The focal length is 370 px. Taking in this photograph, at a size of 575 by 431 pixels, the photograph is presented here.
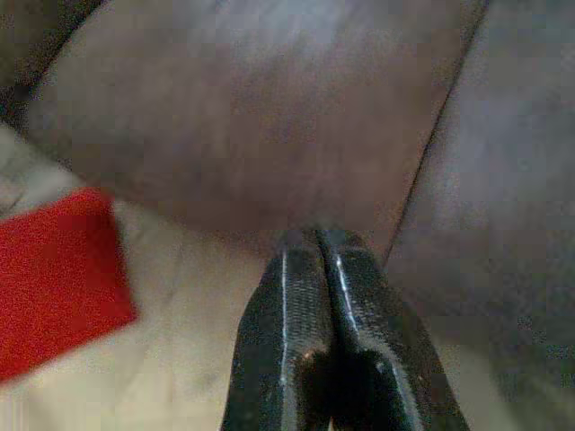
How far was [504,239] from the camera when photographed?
0.279m

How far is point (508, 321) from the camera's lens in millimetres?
289

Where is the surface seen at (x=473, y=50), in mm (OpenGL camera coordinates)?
(179, 157, -349)

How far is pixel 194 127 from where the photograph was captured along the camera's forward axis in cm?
38.2

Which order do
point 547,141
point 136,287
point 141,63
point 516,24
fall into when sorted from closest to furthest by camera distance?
point 547,141 < point 516,24 < point 141,63 < point 136,287

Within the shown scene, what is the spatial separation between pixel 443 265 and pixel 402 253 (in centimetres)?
3.5

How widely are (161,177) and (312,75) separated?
0.202 m

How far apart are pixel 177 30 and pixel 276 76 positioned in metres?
0.153

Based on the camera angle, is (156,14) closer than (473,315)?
No

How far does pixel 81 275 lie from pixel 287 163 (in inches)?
26.89

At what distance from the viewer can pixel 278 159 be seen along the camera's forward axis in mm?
353

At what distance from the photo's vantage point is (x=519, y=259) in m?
0.274

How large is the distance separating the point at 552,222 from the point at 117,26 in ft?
1.677

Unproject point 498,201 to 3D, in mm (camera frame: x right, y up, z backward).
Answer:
(166, 9, -285)

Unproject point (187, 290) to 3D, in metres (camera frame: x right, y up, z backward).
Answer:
(-0.220, -0.169, -0.805)

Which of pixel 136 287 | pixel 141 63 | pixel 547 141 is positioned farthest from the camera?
pixel 136 287

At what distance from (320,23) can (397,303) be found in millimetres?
382

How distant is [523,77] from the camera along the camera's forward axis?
0.318m

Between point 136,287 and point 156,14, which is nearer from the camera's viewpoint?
point 156,14

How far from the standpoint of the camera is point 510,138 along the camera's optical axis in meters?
0.298

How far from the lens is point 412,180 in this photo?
320mm

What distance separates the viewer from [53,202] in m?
0.896

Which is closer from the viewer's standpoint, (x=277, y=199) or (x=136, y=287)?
(x=277, y=199)
